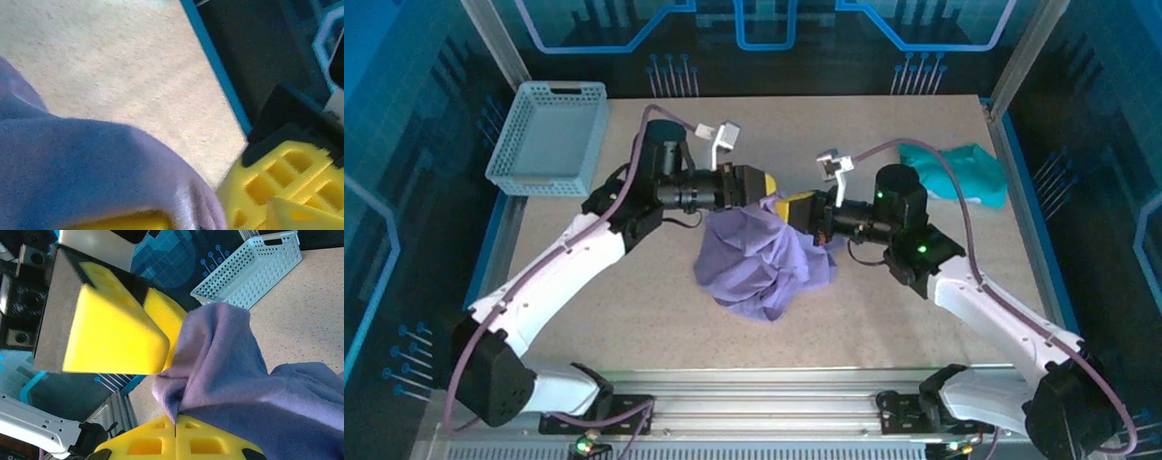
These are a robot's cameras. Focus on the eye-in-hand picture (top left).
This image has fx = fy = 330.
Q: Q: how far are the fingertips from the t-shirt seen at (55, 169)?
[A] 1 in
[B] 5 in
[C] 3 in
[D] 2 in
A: D
